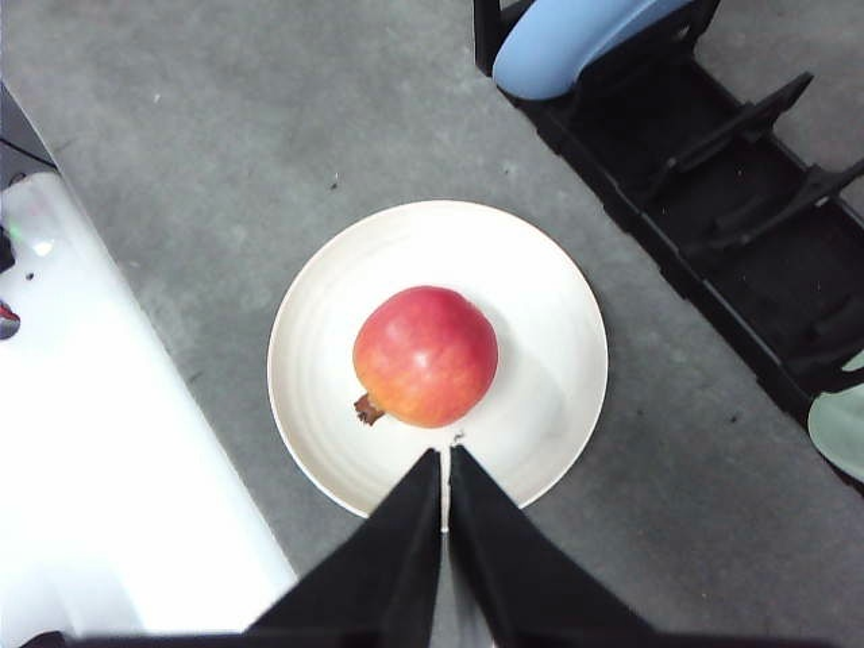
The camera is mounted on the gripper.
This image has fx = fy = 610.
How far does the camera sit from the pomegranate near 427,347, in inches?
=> 12.3 in
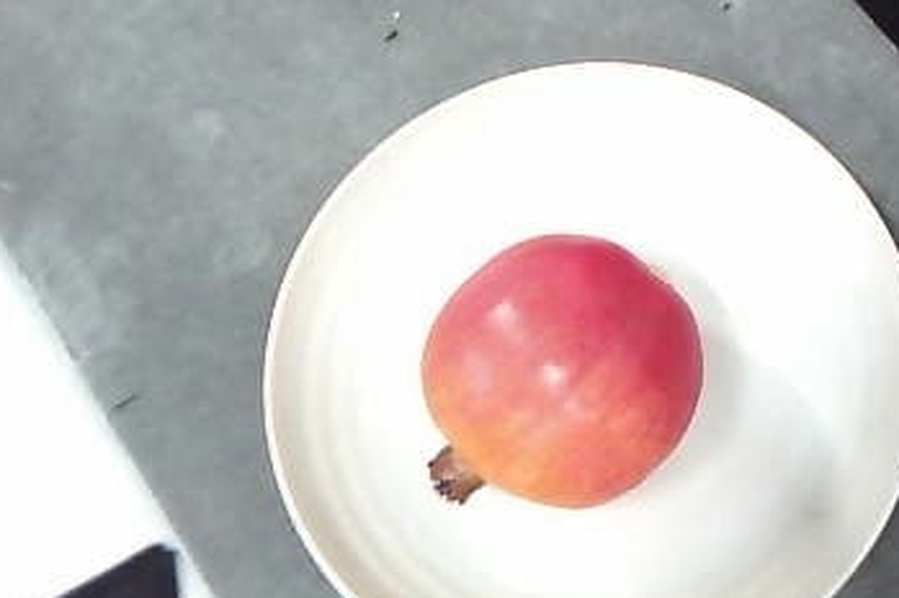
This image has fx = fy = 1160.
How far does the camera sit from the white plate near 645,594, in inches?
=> 13.7 in
